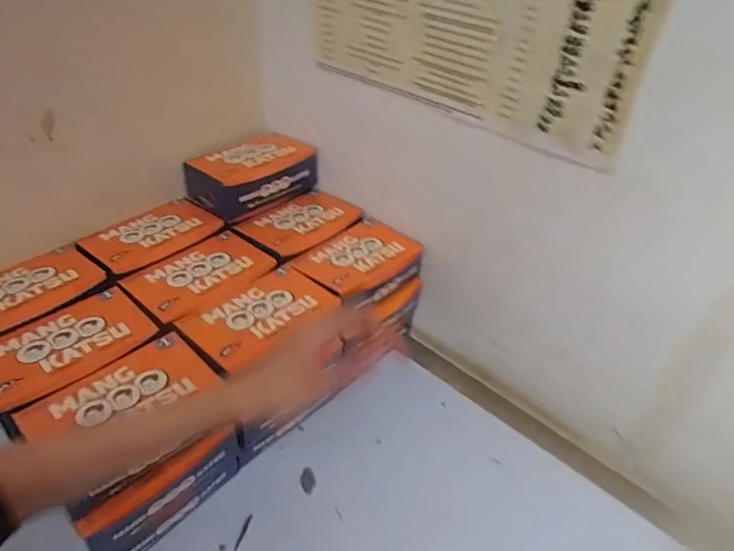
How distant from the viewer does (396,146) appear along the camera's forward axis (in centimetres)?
81.8

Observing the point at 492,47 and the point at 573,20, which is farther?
the point at 492,47

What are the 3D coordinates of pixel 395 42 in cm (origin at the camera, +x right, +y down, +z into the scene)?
(3.5, -28.9, 65.7)

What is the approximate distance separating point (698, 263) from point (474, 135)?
1.089 ft

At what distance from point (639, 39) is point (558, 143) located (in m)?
0.125

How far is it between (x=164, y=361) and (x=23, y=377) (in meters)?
0.137

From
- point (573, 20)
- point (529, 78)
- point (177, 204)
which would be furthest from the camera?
point (177, 204)

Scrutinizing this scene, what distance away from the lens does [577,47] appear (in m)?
0.527

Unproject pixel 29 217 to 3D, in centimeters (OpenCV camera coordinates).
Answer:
(-48.8, -8.5, 76.5)

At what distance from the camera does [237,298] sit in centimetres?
65.4

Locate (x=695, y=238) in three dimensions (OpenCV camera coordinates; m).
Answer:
(0.338, -0.038, 0.544)

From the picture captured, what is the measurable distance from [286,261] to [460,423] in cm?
33.9

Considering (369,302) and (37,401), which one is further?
(369,302)

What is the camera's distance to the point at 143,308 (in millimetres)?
631

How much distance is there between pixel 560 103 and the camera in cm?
55.9

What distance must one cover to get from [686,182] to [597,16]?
0.592ft

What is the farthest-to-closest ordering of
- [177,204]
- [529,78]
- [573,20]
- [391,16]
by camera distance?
1. [177,204]
2. [391,16]
3. [529,78]
4. [573,20]

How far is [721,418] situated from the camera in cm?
61.7

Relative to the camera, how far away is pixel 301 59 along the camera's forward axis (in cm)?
74.5

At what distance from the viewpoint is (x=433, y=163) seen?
797 mm

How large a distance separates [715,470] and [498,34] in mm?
577

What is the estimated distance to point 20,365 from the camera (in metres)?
0.554

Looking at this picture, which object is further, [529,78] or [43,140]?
[43,140]
